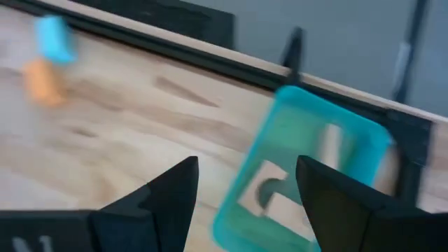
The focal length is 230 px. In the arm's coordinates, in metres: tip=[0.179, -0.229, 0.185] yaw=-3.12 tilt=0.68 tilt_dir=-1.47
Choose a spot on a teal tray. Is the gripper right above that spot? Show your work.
Teal tray: pixel (316, 133)
Spot straight below the gripper: (244, 188)
Offset right in the picture ≈ 0.099 m
Offset up in the picture ≈ 0.072 m
Picture right, in the arm's axes = (cos(yaw), sin(yaw)) = (cos(-3.12), sin(-3.12)) = (-1.000, -0.022)
Picture up, in the arm's axes = (-sin(yaw), cos(yaw)) = (0.022, -1.000)
Move = offset right × picture right + offset up × picture up = 0.099 × (-1.000, -0.022) + 0.072 × (0.022, -1.000) = (-0.097, -0.074) m
Target = tip + move = (0.179, -0.229) + (-0.097, -0.074) = (0.082, -0.303) m
Distance to move = √((-0.097)² + (-0.074)²) = 0.122 m
Lined up (within 0.02 m)? 0.122 ≥ 0.02, so no
